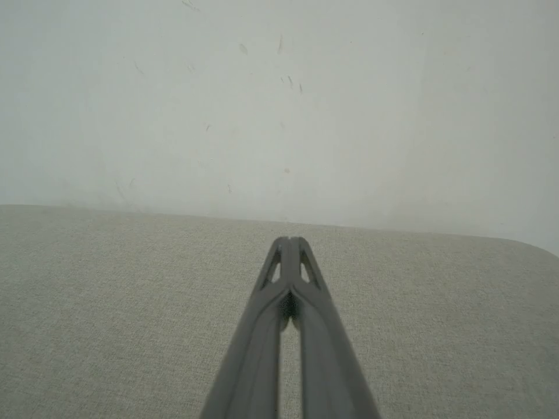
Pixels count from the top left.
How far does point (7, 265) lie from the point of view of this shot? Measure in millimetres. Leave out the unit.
333
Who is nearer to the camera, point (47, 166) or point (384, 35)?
point (384, 35)
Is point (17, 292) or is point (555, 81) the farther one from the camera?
point (555, 81)
